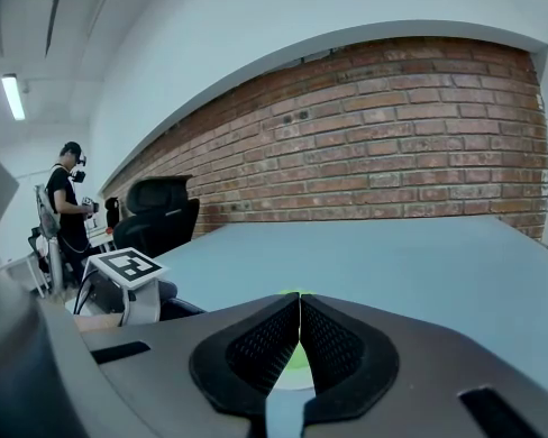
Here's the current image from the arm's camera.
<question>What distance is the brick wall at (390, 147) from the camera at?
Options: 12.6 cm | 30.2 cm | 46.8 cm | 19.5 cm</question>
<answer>46.8 cm</answer>
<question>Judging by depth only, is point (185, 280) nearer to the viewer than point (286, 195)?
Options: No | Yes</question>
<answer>Yes</answer>
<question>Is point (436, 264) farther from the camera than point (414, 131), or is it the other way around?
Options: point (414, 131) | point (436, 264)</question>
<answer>point (414, 131)</answer>
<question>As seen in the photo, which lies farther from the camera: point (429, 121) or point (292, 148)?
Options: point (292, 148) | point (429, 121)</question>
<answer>point (292, 148)</answer>
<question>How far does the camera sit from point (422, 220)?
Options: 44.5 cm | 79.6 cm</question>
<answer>44.5 cm</answer>
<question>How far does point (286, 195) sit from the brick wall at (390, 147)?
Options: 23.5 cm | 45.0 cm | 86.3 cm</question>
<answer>45.0 cm</answer>
